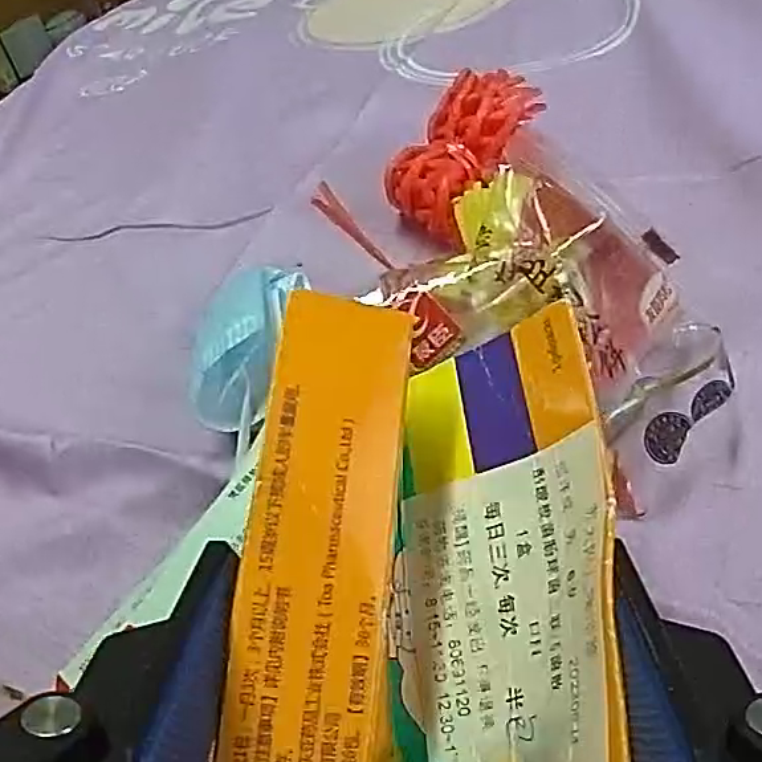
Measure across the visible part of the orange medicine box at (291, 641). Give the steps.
True span ≈ 2.1 cm
Endpoints: (229, 634), (387, 653)
Span in pixels = √((387 − 229)² + (653 − 634)²) = 159 px
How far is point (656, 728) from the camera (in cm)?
8.4
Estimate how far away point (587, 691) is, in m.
0.101
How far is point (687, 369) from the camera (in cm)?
19.0
